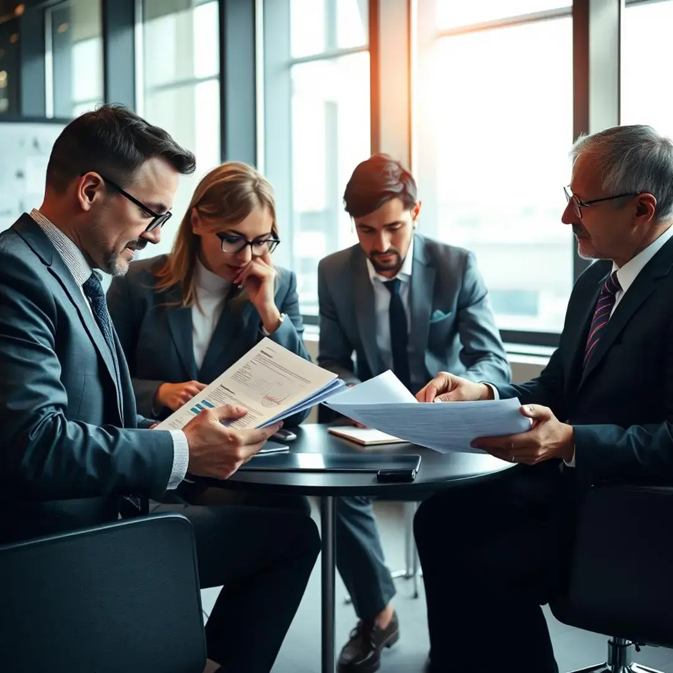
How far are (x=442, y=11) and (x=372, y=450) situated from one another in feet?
10.6

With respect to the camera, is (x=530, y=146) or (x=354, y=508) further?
(x=530, y=146)

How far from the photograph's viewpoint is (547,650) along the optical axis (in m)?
2.02

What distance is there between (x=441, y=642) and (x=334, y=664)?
281 millimetres

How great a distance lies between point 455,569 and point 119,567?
3.03ft

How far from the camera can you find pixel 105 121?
1749 mm

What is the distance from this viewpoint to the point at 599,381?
2020 millimetres

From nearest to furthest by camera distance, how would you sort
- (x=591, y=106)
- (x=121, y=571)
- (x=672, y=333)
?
(x=121, y=571) < (x=672, y=333) < (x=591, y=106)

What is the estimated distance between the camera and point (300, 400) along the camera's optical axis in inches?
69.9

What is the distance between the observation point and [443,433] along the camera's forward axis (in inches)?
69.8

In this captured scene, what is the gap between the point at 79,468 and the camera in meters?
1.48

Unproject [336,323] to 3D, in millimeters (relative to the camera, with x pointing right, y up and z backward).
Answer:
(1, 50, -3186)

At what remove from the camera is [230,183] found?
104 inches

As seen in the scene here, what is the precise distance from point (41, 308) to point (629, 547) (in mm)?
1228

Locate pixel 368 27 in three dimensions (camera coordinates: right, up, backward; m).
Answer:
(0.18, 1.70, -4.65)

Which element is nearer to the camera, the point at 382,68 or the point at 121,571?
the point at 121,571

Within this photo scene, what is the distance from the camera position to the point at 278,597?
2.02 m

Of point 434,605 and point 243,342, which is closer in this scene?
point 434,605

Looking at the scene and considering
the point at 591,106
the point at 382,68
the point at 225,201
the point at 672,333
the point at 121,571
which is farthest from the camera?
the point at 382,68

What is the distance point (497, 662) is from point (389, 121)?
10.5 ft

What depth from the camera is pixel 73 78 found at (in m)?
6.95

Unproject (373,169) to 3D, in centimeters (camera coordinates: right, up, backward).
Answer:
(13, 59, -296)

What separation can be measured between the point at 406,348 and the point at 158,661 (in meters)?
1.73
